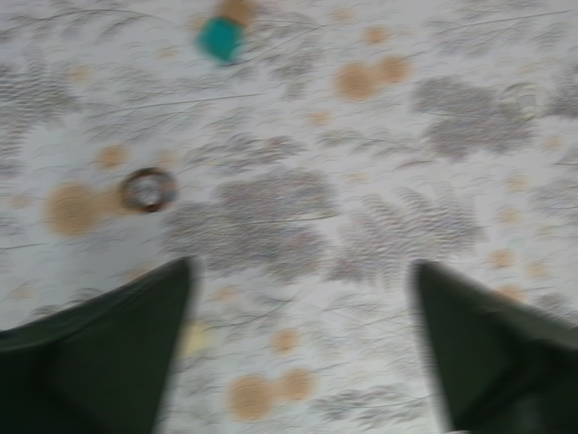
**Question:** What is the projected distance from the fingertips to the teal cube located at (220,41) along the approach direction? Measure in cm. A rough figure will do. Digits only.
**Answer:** 25

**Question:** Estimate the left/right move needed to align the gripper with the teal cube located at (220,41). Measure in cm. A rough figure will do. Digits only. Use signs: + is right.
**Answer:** -7

